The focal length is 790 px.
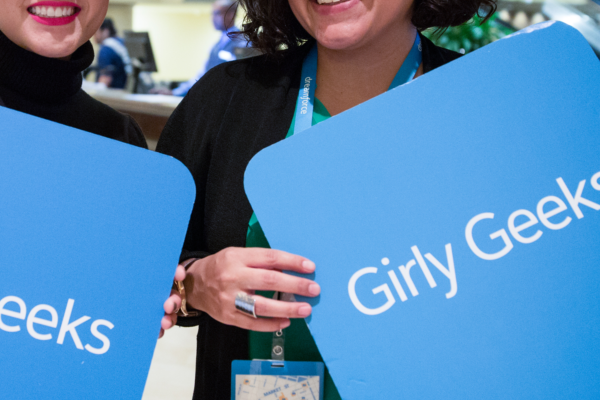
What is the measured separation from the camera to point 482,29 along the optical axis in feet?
14.5

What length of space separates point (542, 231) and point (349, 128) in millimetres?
257

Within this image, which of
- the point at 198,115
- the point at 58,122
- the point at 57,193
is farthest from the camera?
the point at 198,115

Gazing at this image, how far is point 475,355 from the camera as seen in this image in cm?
97

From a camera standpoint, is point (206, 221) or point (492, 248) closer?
point (492, 248)

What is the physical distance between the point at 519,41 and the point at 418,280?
12.7 inches

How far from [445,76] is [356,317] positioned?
0.31m

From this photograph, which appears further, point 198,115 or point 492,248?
point 198,115

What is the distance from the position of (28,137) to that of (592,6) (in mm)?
7652

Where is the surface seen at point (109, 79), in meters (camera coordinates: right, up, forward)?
(-1.88, 1.18, 7.65)

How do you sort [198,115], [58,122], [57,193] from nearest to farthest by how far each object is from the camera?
[57,193] → [58,122] → [198,115]

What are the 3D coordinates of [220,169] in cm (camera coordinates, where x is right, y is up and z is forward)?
(-13, 5, 124)

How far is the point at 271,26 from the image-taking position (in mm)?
1364

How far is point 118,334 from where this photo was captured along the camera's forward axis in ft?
3.01

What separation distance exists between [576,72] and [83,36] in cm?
69

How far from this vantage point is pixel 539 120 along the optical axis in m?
1.00

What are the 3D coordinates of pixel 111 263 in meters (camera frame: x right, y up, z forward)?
(-0.22, -0.07, 0.92)

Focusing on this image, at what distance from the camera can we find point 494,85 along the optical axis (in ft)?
3.29

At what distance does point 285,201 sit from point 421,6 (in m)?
0.53

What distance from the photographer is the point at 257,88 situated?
1297 mm

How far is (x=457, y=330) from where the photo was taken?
97cm

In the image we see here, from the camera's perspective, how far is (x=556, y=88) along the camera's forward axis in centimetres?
101
